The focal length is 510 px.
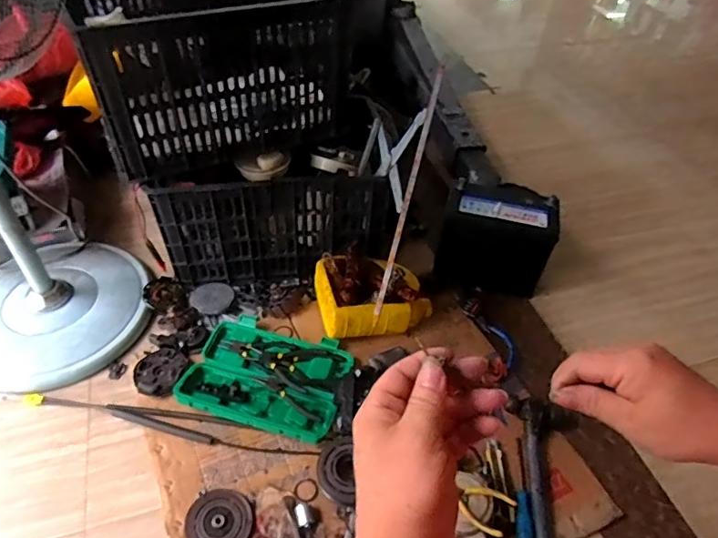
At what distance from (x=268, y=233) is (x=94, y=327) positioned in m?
0.418

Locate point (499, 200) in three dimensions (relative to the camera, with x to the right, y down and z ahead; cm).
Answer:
(30.3, -14.7, 113.3)

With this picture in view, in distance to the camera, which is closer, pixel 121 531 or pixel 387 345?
pixel 121 531

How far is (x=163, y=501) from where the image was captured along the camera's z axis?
828mm

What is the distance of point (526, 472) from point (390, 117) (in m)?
1.043

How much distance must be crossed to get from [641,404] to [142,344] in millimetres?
949

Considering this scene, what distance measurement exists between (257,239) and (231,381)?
0.316m

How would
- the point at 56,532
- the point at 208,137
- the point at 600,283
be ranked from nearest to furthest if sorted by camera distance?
the point at 56,532, the point at 208,137, the point at 600,283

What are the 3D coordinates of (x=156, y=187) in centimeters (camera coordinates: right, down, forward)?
(-39.8, -16.0, 100.2)

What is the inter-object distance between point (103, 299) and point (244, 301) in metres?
0.309

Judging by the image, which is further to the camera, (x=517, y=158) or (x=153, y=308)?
(x=517, y=158)

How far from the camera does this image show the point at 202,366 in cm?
99.2

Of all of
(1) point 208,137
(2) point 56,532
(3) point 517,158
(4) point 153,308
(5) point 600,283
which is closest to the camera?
(2) point 56,532

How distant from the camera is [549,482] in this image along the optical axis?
0.893m

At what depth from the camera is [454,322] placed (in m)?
1.139

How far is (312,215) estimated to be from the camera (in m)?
1.096

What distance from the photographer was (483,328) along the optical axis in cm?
111.2

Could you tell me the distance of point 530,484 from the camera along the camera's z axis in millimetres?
878

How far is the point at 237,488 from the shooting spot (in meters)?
0.851

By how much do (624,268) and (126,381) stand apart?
3.966ft

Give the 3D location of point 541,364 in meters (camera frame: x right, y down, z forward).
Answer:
(0.379, 0.200, 1.077)

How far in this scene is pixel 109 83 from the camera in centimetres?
86.4

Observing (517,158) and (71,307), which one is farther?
(517,158)
